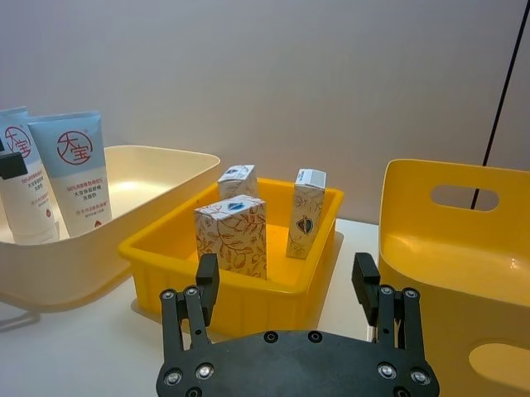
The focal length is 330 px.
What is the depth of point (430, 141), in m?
0.45
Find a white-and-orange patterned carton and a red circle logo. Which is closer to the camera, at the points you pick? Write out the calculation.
White-and-orange patterned carton: pixel (230, 225), depth ≈ 29.6 cm
Red circle logo: pixel (74, 145), depth ≈ 36.4 cm
Depths: 29.6 < 36.4
Answer: white-and-orange patterned carton
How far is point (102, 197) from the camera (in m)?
0.41
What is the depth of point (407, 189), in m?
0.44
